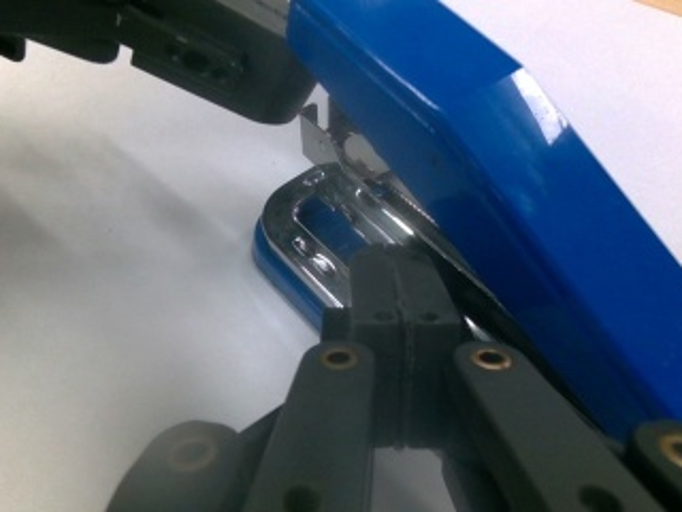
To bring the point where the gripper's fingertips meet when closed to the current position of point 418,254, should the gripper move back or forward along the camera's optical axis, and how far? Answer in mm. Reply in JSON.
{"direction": "back", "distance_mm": 23}

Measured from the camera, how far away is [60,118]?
0.179m

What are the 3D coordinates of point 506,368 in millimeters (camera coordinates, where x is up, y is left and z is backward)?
(-15, -21, -60)

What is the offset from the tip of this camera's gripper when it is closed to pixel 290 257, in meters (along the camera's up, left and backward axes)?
(0.006, 0.022, -0.006)

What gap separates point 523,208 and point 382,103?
2.7 centimetres

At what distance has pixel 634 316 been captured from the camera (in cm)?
6.4

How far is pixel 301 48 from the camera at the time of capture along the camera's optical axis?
0.083 metres

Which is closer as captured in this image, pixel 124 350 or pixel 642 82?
pixel 124 350

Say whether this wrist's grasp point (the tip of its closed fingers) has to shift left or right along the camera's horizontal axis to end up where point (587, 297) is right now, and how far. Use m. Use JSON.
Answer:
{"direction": "right", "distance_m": 0.024}

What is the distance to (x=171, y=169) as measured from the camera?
0.524 ft

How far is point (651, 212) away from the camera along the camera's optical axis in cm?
14.3

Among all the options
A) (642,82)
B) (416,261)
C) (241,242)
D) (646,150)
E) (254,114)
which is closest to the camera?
(416,261)

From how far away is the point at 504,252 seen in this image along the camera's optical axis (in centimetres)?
6.8

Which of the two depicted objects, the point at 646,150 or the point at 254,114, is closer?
the point at 254,114

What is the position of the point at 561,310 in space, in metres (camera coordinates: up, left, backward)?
(-0.008, -0.031, -0.065)

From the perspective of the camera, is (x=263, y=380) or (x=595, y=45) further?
(x=595, y=45)

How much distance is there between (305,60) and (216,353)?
7.4 cm

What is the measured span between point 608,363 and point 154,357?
10.1 centimetres

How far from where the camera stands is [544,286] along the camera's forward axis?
0.215 ft

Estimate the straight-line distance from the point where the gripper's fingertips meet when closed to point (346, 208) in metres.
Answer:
0.021

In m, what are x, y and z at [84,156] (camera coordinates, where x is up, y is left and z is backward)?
(0.035, 0.092, -0.165)

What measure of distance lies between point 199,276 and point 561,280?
0.100 m

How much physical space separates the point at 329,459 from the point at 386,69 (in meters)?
0.055

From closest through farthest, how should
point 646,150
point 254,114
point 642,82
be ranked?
point 254,114 < point 646,150 < point 642,82

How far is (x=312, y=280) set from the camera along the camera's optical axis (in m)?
0.114

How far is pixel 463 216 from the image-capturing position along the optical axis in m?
0.071

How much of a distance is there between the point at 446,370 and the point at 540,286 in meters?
0.018
